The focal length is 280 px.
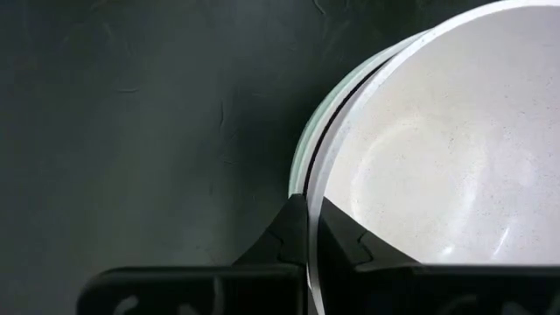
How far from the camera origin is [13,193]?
168mm

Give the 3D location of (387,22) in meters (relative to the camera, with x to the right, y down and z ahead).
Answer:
(0.067, -0.088, 0.180)

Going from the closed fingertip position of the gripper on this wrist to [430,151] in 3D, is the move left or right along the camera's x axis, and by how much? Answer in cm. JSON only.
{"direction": "right", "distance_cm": 6.2}

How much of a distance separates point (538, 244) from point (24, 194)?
28.5cm

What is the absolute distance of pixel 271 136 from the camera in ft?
0.599

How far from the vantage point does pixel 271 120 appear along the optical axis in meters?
0.181

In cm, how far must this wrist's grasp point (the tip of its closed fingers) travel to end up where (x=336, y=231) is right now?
3.5

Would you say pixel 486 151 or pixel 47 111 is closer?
pixel 486 151

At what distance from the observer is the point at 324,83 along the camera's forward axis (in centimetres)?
18.1

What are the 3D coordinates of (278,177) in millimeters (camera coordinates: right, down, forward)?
(-2, 11, 187)

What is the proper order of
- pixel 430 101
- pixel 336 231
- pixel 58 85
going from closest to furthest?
pixel 336 231
pixel 430 101
pixel 58 85

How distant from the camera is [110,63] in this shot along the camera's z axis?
0.536ft

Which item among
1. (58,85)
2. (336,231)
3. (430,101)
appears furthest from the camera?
(58,85)

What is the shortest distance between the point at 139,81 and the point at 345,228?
15.1 cm

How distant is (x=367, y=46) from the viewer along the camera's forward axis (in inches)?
7.13

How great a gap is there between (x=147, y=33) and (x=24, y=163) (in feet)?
0.348

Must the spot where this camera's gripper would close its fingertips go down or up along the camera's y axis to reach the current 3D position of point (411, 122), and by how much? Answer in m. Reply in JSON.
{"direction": "up", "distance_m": 0.036}

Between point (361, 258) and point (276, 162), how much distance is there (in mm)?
128

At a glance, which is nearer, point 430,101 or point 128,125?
point 430,101

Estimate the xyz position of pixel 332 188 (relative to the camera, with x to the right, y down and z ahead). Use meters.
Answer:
(0.023, 0.013, 0.128)

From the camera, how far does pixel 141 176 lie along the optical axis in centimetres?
17.6

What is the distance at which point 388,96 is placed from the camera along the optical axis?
0.120 meters

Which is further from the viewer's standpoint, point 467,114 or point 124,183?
point 124,183

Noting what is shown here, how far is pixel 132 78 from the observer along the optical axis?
16.6 cm

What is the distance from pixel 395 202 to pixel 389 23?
117 millimetres

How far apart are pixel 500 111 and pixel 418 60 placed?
0.178 feet

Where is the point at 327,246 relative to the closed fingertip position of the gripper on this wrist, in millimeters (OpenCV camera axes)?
(2, 4, -32)
